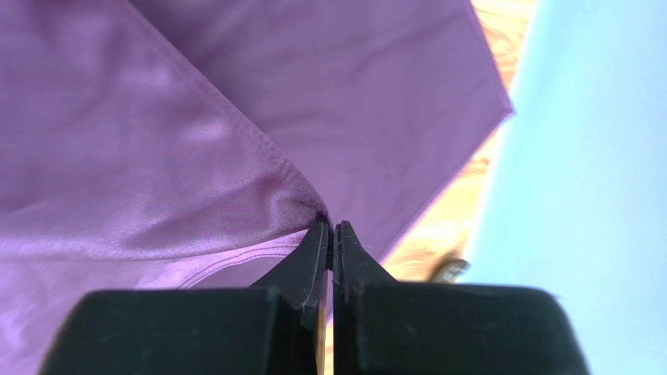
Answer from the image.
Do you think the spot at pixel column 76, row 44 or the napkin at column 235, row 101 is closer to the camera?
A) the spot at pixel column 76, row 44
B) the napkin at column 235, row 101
A
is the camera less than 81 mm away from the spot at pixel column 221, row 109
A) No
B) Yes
A
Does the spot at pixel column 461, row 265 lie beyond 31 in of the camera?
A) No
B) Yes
A
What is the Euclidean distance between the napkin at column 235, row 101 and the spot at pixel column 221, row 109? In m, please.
0.020 m
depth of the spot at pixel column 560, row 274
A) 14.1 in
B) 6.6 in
A
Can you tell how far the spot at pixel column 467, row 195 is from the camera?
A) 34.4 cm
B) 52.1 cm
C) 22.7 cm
A
